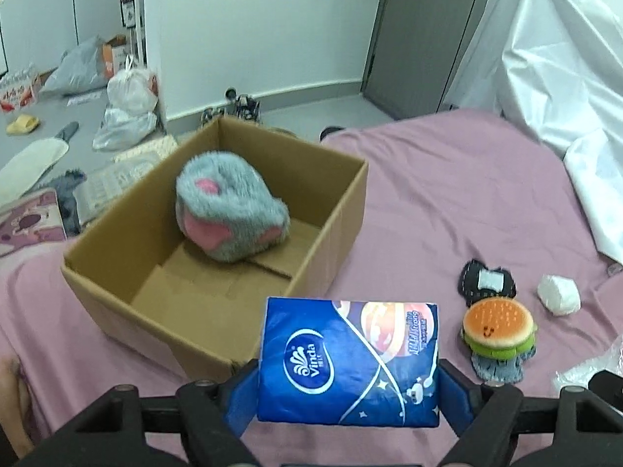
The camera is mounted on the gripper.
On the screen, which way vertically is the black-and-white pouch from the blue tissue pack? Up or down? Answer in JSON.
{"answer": "up"}
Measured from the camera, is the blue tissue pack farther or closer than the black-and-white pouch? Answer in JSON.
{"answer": "closer"}
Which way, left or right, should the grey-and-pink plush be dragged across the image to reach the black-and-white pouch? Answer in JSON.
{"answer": "right"}
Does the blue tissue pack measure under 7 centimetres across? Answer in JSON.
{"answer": true}
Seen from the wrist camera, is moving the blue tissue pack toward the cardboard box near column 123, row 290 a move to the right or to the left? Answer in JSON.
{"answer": "left"}
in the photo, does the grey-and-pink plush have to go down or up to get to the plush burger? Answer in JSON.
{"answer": "down"}
